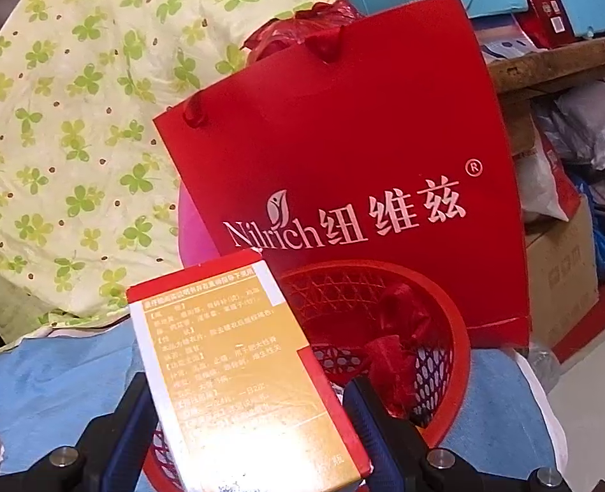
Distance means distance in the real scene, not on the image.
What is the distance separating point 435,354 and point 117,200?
3.557 feet

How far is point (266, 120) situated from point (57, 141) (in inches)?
41.77

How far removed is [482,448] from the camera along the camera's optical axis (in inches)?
10.81

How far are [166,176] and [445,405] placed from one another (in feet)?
3.533

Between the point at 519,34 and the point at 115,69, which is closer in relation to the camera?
the point at 519,34

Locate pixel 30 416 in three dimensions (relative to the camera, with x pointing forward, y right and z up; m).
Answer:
(0.587, -0.535, -0.337)

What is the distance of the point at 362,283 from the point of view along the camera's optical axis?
0.334m

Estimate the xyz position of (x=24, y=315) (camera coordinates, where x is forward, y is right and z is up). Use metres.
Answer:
(1.081, -0.945, -0.227)

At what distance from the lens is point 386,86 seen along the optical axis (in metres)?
0.267

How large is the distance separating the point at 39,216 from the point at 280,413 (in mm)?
1259

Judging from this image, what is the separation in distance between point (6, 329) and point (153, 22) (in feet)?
3.700

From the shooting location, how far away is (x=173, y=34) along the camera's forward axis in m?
0.754

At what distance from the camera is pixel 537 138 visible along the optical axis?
62.8cm

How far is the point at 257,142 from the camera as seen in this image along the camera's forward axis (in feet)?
1.054

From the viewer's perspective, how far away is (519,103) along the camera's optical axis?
1.764 ft

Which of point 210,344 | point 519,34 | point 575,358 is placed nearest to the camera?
point 210,344

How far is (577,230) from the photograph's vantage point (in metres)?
0.732

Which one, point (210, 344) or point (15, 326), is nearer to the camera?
point (210, 344)

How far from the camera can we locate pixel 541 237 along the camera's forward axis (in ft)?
2.258

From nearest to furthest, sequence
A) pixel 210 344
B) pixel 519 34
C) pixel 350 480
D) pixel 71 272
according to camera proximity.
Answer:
pixel 350 480 → pixel 210 344 → pixel 519 34 → pixel 71 272

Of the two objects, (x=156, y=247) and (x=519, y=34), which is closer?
(x=519, y=34)

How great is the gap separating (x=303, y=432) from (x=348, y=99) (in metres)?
0.246

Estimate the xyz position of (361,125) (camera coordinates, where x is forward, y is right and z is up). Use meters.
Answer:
(0.287, 0.046, 0.091)
